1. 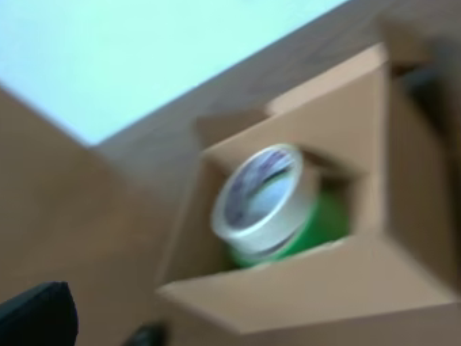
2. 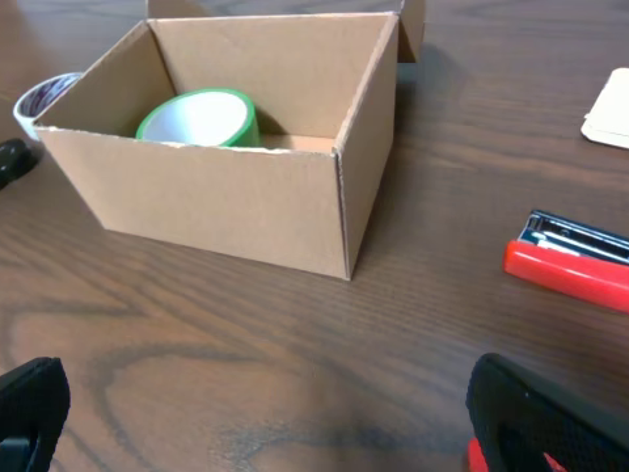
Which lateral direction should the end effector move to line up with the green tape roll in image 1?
Right.
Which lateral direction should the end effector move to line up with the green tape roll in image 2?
Left.
